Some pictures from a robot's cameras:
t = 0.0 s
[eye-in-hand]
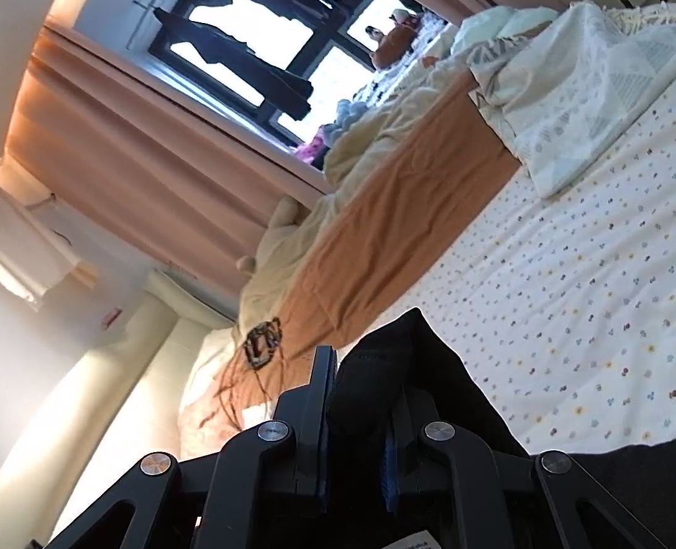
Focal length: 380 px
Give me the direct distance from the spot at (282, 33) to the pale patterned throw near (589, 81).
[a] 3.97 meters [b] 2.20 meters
b
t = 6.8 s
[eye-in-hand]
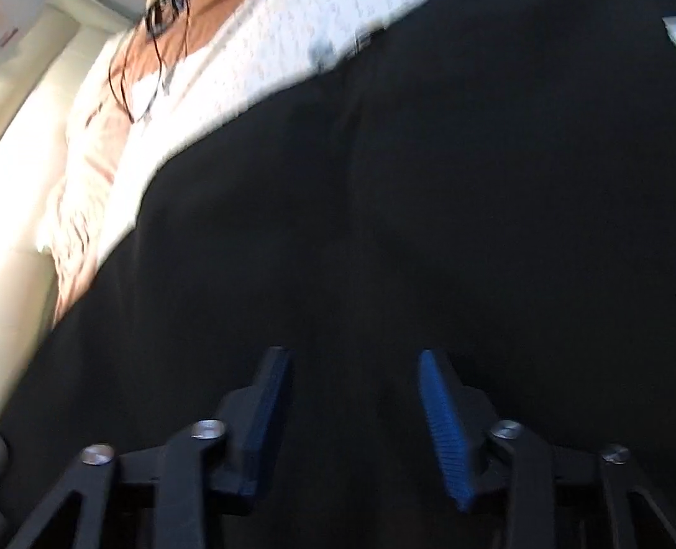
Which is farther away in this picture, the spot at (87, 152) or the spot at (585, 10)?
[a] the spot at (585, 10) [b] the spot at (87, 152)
b
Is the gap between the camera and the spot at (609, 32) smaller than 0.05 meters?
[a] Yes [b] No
b
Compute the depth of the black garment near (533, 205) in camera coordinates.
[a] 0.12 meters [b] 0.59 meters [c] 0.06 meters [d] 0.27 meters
a
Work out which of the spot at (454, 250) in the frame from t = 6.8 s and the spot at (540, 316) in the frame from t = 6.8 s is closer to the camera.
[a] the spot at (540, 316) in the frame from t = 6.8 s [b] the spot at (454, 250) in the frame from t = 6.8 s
a
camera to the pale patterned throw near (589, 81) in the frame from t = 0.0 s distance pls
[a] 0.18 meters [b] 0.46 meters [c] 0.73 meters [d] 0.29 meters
b
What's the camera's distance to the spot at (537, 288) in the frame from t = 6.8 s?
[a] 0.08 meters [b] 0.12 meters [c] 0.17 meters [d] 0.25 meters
b
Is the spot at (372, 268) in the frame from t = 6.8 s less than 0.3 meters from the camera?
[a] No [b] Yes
b
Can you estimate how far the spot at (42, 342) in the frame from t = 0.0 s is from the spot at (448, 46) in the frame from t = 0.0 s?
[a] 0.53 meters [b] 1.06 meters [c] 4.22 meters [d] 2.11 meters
d
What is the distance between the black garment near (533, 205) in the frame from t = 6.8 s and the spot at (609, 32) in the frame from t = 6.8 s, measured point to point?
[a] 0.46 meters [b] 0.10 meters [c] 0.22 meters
b
